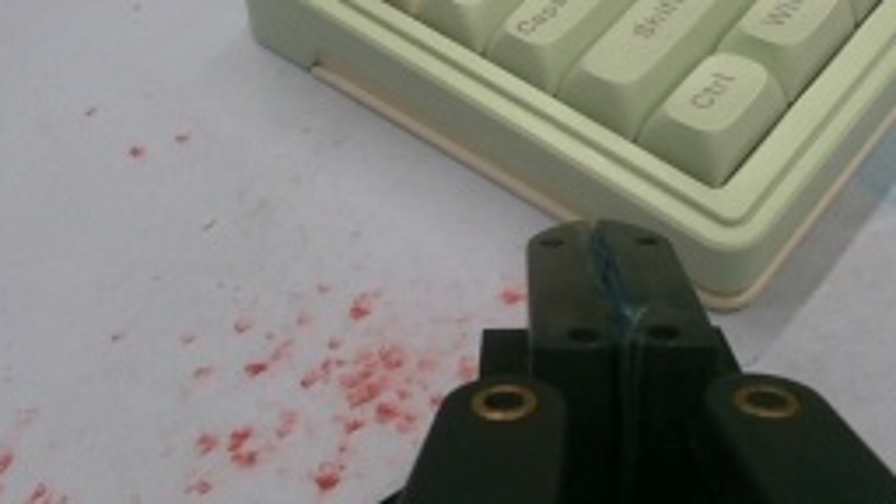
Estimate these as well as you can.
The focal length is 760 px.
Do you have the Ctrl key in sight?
Yes.

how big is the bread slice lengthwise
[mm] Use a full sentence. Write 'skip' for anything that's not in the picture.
skip

